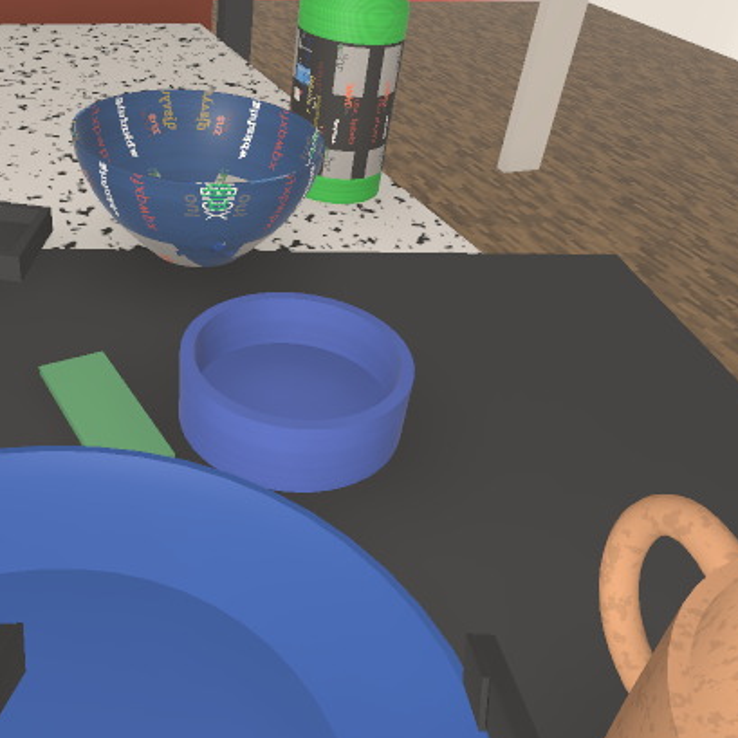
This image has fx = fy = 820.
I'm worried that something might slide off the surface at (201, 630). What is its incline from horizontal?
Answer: ~0°
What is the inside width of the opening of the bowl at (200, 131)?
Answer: ~11 centimeters
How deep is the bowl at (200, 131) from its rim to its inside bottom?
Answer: ~5 centimeters
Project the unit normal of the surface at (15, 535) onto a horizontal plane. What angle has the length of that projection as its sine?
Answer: ~33°
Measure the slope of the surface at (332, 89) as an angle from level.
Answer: ~90°
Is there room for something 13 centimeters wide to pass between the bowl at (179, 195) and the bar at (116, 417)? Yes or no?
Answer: No
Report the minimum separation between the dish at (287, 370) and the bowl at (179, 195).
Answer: ~4 centimeters
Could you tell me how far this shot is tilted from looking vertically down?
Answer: ~55°
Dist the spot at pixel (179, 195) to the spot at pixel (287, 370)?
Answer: ~8 centimeters
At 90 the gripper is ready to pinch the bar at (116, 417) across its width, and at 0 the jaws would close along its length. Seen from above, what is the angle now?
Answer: ~57°
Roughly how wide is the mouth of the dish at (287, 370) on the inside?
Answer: ~7 centimeters
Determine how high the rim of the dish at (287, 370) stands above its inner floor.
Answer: ~2 centimeters
